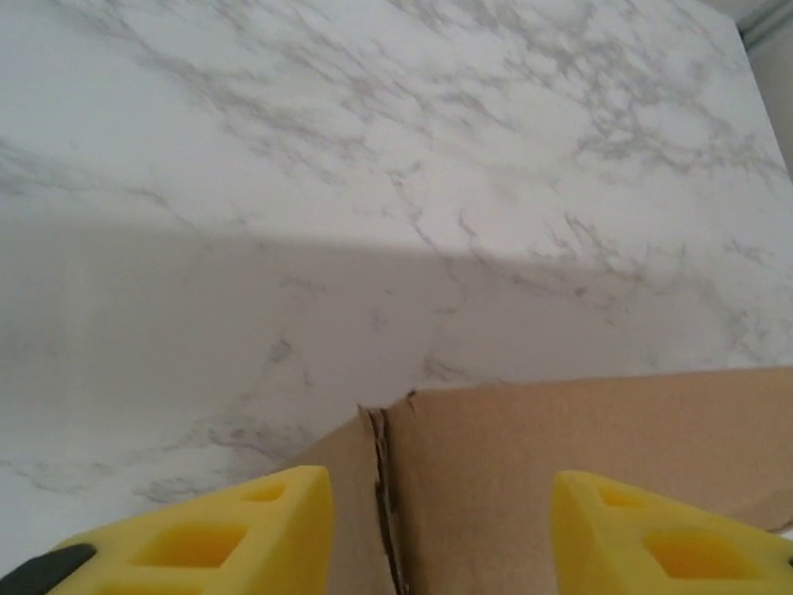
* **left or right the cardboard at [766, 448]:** right
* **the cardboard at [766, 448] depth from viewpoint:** 18.6 cm
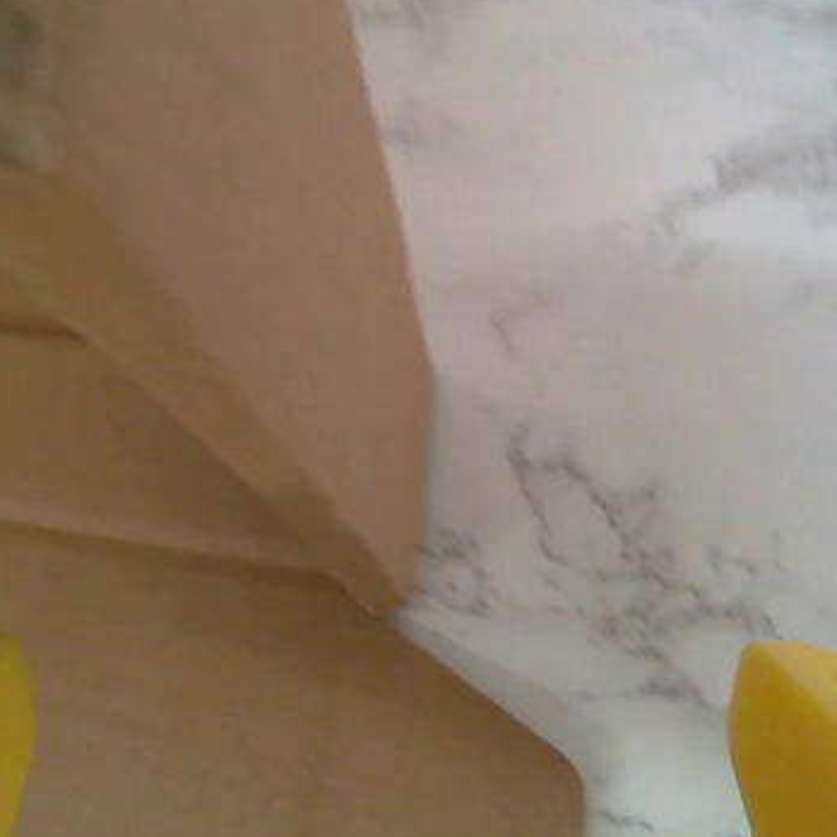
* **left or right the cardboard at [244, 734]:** left
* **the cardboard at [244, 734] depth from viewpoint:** 17.9 cm
